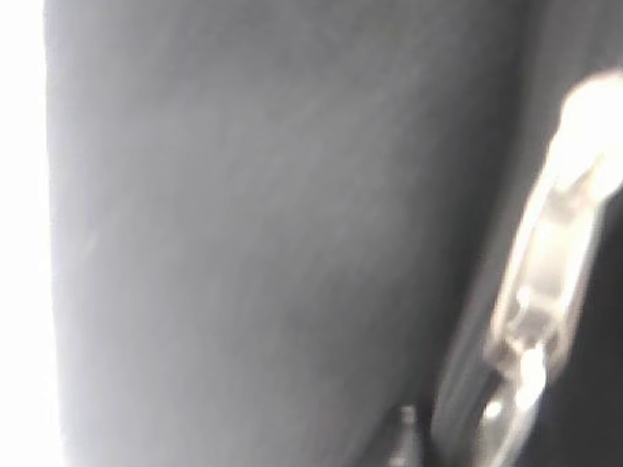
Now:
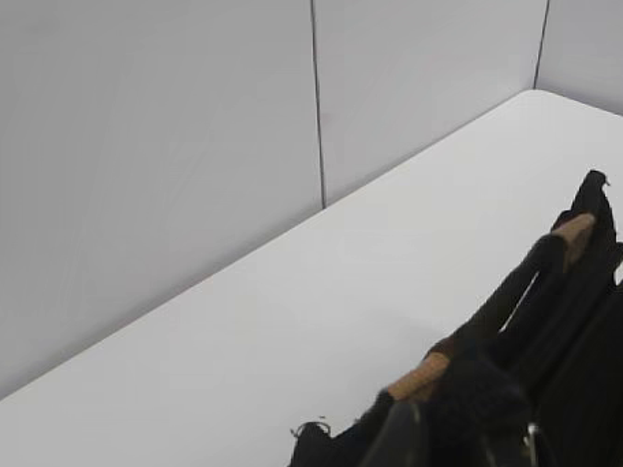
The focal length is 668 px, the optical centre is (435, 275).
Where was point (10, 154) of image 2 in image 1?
out of view
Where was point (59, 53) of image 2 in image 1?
out of view
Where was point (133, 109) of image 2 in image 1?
out of view
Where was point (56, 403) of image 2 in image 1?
out of view
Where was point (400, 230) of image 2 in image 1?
out of view
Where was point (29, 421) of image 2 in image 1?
out of view
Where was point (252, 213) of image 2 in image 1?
out of view
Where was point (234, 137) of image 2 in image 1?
out of view
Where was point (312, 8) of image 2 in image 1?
out of view
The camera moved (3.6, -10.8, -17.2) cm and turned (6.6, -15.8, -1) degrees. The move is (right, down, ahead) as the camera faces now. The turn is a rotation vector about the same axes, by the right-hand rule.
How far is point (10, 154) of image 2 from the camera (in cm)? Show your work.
Same point in image 1: out of view, so can't triangulate
Depth ≈ 37.0 cm
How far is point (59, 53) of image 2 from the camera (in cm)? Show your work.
Same point in image 1: out of view, so can't triangulate
Depth ≈ 36.8 cm
